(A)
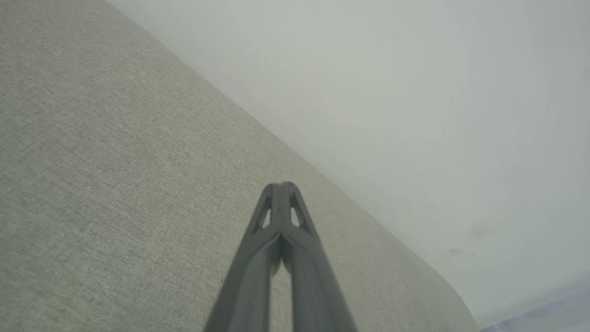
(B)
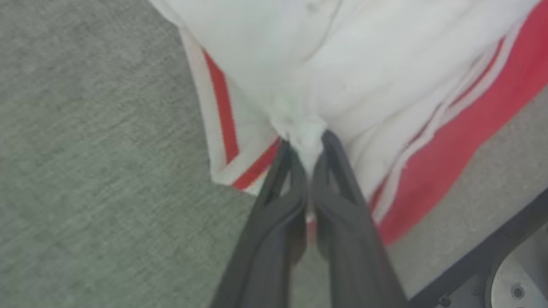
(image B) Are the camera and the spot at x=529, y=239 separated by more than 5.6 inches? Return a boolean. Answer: True
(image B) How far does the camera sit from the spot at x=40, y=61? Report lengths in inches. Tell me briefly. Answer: The spot at x=40, y=61 sits 4.2 inches from the camera.
